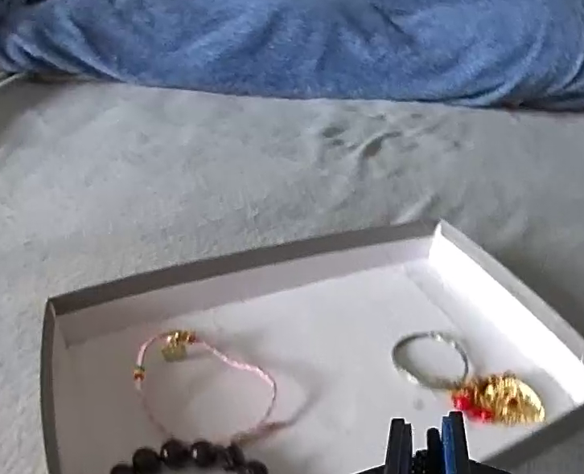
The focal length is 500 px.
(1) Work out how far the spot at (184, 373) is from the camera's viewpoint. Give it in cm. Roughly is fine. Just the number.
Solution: 28
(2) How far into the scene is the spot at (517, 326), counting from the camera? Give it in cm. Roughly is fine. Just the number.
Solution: 30
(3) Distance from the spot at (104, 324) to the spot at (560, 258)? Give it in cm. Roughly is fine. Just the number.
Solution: 39
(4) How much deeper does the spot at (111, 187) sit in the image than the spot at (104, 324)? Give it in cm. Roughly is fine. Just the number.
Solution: 18
